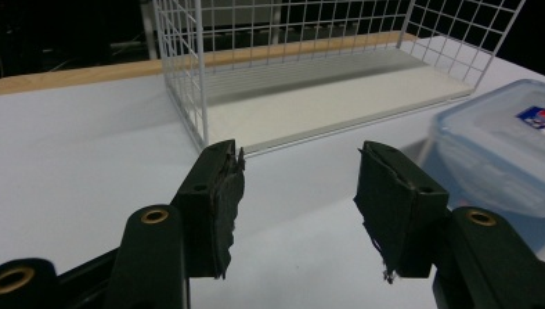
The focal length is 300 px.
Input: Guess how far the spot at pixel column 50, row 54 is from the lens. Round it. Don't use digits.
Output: Sixty-seven inches.
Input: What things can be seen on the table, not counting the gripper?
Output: A white wire rack and a clear plastic container with a lid
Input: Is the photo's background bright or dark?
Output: Mostly dark
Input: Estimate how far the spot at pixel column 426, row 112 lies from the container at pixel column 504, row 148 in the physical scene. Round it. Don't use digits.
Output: Seven inches.
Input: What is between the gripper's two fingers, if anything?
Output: Nothing, it's empty
